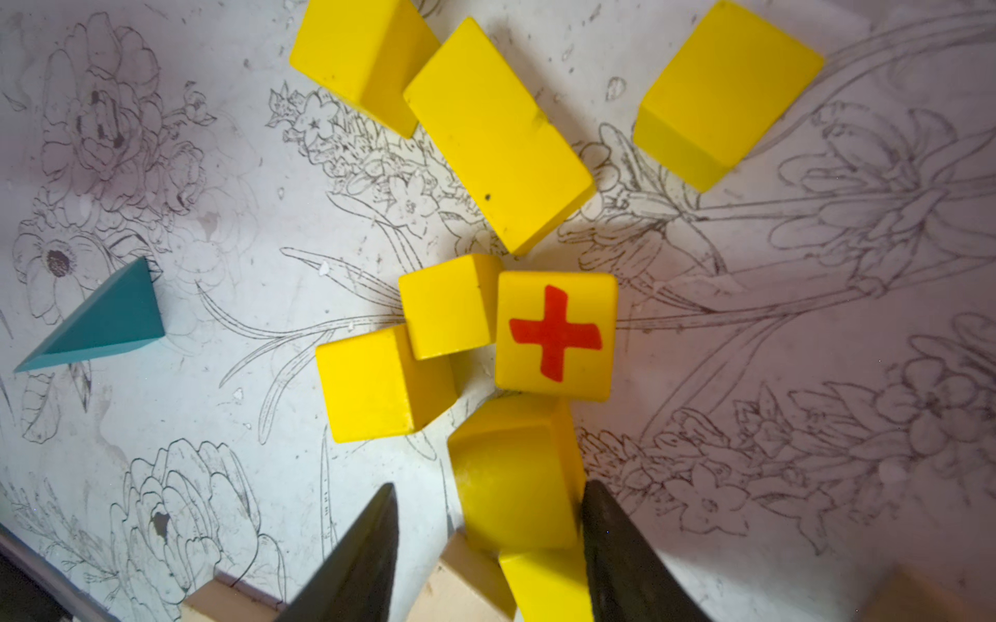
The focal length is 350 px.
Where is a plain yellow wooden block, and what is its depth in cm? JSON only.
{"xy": [527, 180], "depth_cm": 10.0}
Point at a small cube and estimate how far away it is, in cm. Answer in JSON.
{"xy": [742, 70], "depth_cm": 7.4}
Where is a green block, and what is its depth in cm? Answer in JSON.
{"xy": [115, 322], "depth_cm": 16.2}
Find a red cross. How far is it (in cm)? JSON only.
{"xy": [555, 333], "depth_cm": 8.6}
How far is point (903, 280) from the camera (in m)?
0.087
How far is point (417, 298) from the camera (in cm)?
10.2
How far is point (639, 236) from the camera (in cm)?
10.6
